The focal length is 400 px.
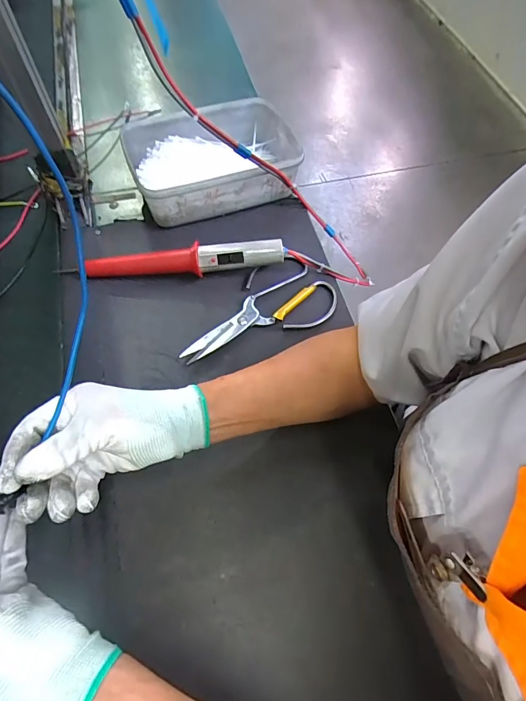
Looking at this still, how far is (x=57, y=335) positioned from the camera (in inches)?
18.47

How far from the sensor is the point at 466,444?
236 mm

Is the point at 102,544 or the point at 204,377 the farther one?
the point at 204,377

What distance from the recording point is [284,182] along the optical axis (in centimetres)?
55.6

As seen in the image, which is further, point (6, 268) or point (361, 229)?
point (361, 229)

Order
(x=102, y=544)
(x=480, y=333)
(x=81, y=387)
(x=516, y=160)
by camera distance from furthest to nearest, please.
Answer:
(x=516, y=160) → (x=102, y=544) → (x=81, y=387) → (x=480, y=333)

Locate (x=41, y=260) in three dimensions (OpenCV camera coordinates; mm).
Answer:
(-281, -114, 511)

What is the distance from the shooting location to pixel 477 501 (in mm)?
222

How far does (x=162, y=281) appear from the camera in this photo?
51.1 cm

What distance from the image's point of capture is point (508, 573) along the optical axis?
197 mm

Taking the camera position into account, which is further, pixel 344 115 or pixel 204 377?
pixel 344 115

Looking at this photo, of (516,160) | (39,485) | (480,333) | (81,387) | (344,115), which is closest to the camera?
(480,333)

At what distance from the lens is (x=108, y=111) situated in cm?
70.6

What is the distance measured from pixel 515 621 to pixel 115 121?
0.782 meters

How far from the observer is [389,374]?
0.334 meters

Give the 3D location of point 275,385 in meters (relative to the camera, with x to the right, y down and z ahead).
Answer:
(0.011, 0.031, 0.363)

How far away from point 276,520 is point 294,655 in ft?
0.352

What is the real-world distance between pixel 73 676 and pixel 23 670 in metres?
0.028

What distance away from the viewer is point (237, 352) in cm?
46.6

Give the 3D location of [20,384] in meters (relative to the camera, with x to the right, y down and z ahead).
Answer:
(-0.269, 0.038, 0.446)

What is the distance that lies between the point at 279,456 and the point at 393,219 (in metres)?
1.588

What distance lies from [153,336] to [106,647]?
0.304 meters

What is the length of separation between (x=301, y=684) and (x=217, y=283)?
1.375ft
